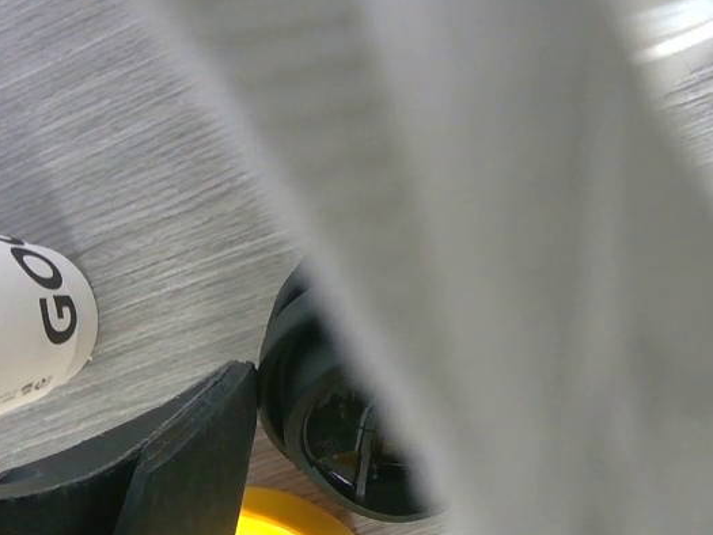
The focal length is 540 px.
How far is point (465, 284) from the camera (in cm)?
19.0
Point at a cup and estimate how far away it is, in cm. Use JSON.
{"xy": [35, 310], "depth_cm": 18.0}
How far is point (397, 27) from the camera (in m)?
0.19
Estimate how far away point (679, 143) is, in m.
0.19
